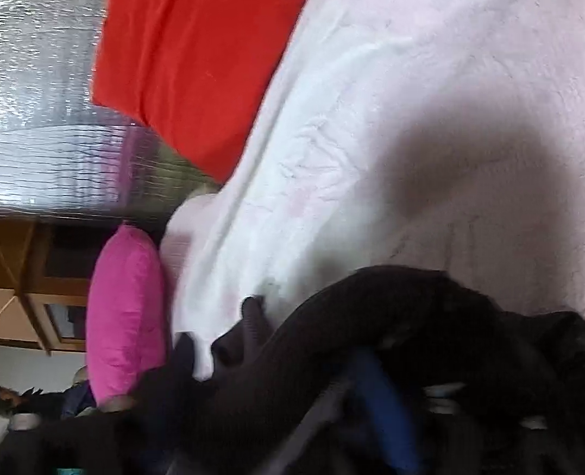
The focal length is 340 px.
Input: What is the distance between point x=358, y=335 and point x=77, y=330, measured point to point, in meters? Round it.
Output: That's roughly 1.07 meters.
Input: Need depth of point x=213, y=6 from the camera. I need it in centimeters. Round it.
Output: The camera is 34 centimeters from point x=213, y=6.
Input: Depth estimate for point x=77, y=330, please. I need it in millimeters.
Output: Roughly 866 millimeters.
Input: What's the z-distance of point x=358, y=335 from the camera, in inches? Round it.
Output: Close to 4 inches.
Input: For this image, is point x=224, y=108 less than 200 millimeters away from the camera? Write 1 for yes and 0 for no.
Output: 0
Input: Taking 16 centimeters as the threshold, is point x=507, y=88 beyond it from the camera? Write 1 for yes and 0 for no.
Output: 0
